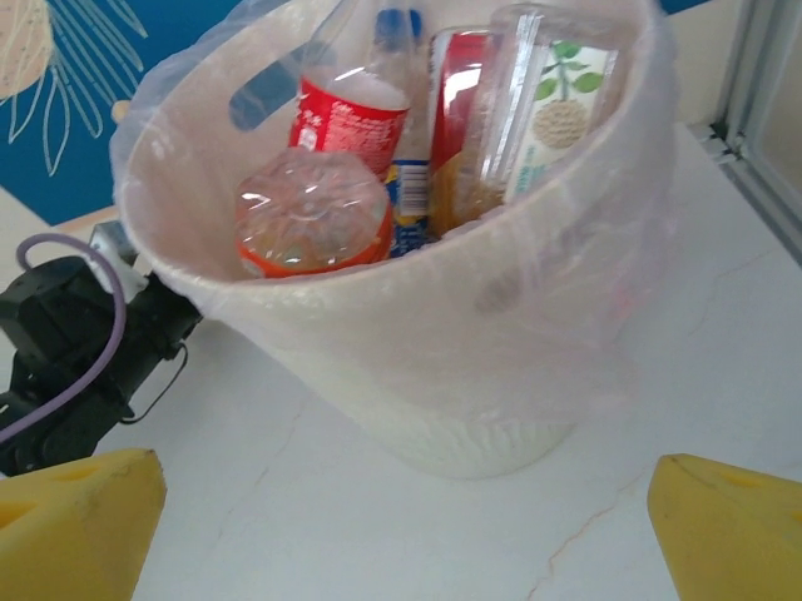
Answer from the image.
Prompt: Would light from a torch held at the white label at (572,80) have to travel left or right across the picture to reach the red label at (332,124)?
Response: left

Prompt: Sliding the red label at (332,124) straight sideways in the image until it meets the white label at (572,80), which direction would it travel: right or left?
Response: right

